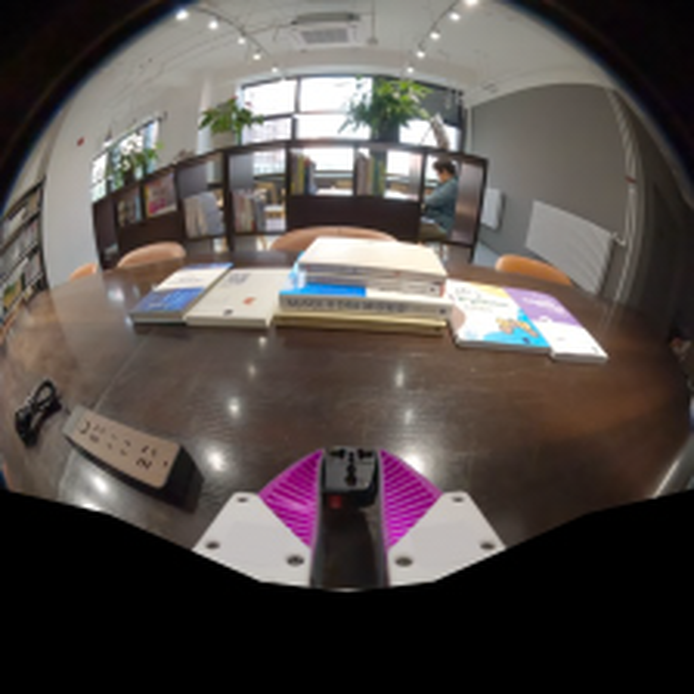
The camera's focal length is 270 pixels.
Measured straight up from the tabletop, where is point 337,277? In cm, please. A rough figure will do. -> 6
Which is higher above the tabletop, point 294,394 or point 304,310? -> point 304,310
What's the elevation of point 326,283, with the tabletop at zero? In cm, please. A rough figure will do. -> 5
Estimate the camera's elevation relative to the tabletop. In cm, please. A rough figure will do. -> 23
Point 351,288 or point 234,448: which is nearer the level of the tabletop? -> point 234,448
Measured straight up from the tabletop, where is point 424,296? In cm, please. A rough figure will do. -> 5
